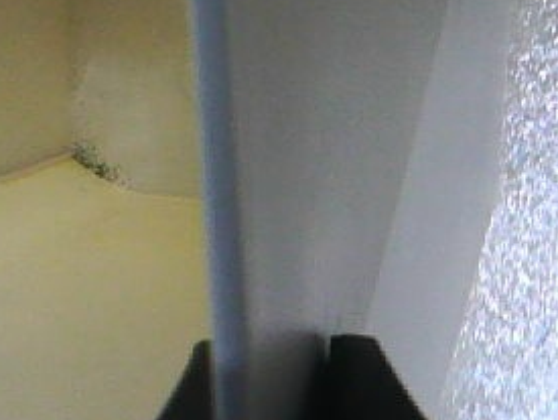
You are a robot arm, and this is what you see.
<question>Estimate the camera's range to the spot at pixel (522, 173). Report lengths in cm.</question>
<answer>60.6</answer>
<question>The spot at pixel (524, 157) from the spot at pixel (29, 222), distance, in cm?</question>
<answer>29.6</answer>
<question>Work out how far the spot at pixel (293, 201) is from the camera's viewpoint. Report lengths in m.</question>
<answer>0.106</answer>
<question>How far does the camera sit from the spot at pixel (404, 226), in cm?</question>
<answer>18.2</answer>
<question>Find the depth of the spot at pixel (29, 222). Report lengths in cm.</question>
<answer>48.3</answer>
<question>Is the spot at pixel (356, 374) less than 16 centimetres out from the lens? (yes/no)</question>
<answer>yes</answer>
